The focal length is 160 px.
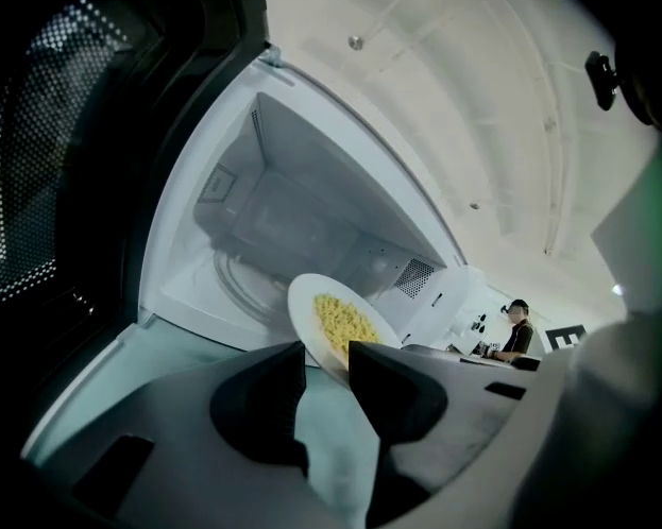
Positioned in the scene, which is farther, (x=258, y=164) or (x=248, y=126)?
(x=258, y=164)

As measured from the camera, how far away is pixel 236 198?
0.282 metres

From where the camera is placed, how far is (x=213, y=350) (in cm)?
13.5

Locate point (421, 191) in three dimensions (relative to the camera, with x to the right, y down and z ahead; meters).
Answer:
(0.090, -0.073, 0.140)

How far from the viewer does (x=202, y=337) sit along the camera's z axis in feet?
0.449

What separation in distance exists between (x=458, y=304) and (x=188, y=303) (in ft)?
1.102

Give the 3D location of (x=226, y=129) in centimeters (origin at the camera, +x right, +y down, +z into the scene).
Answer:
(-7.2, -9.5, 7.9)

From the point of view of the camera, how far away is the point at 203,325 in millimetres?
128

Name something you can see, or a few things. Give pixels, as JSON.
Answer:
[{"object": "plate", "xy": [307, 301]}]

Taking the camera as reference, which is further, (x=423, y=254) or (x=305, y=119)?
(x=423, y=254)

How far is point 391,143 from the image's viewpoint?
0.363ft

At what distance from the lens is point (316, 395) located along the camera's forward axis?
0.538 ft

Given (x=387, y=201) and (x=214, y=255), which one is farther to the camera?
(x=214, y=255)

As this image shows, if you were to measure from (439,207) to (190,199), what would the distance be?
0.232 metres

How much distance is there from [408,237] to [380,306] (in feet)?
0.419

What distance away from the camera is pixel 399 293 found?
0.249 meters

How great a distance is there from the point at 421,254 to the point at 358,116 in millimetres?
207

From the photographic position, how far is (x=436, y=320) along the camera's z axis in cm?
21.7
